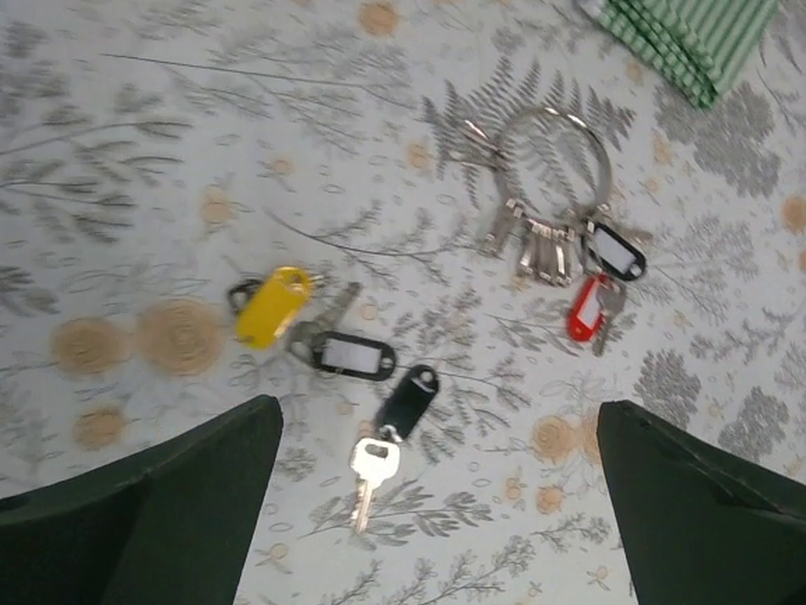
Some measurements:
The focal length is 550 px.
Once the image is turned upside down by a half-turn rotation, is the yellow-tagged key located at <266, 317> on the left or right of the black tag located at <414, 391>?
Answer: right
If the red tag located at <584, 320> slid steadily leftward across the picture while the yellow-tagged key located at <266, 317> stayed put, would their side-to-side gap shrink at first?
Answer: yes
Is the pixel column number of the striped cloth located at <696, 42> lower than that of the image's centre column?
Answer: no
